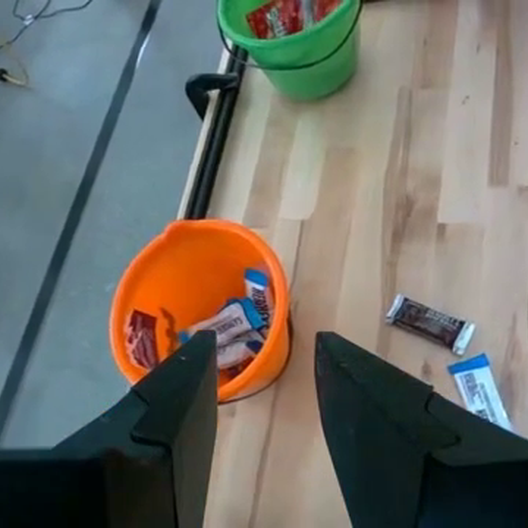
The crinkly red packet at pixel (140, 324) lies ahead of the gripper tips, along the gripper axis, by 323 millimeters.
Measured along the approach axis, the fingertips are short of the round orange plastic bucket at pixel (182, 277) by 366 millimeters.
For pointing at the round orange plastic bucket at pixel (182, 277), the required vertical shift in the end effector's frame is down.
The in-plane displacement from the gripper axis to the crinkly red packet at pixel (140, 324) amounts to 94 millimeters left and 155 millimeters down.
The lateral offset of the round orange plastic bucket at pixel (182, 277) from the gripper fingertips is 55 millimeters left.
